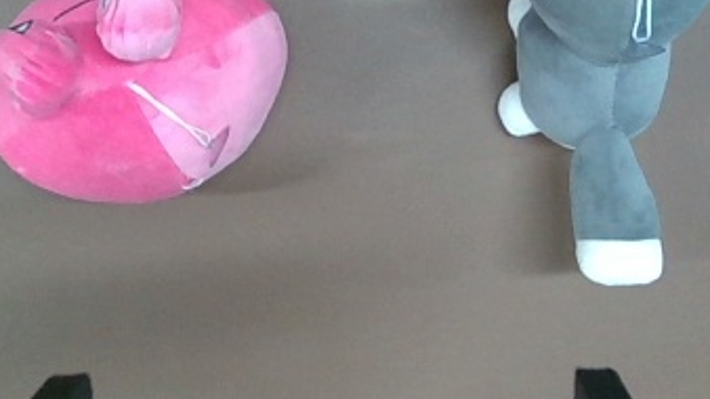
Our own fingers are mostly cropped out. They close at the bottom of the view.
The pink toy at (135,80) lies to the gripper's left.
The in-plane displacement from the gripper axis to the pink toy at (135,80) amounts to 12.4 cm left and 3.2 cm up.
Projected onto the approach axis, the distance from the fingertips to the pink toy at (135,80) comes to 28.4 cm.
